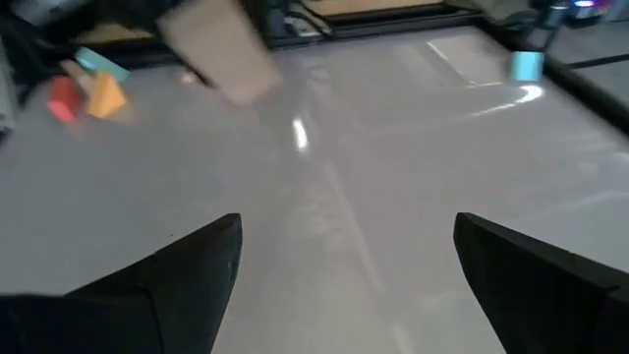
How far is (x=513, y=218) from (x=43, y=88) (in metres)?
0.628

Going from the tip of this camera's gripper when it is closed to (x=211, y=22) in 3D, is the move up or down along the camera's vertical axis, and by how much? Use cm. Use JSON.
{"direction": "up", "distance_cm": 8.0}

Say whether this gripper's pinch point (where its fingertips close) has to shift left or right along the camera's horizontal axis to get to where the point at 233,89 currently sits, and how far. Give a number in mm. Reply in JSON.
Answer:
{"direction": "left", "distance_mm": 44}

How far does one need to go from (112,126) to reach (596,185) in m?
0.558

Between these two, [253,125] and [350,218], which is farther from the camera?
[253,125]

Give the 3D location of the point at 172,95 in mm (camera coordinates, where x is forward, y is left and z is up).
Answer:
(445, 197, 113)

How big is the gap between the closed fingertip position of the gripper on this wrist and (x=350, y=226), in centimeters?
19.3

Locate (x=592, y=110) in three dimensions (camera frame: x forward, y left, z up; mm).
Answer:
(409, -361, 85)

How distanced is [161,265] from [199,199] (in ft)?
0.884

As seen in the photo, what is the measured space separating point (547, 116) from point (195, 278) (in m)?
0.475

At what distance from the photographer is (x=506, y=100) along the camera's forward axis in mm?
427

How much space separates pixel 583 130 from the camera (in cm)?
38.4

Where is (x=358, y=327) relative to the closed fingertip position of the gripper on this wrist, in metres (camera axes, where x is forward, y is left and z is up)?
(0.131, -0.023, -0.096)

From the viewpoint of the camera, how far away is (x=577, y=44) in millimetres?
2260

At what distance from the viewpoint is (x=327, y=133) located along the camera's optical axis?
0.387 m

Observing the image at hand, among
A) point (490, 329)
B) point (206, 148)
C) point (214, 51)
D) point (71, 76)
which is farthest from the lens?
point (71, 76)

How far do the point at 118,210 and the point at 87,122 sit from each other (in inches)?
6.67

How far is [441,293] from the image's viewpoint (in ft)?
0.842

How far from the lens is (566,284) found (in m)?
0.065

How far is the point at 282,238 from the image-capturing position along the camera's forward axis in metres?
0.292

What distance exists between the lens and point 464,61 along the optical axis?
0.495 meters

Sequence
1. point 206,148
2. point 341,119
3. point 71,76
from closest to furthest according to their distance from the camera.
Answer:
point 206,148, point 341,119, point 71,76

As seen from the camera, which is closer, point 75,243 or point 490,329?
point 490,329

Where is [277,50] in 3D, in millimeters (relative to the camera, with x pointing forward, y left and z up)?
(524, 59, 207)

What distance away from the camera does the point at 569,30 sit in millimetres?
2412

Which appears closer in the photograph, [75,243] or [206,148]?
[75,243]

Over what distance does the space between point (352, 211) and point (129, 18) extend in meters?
0.230
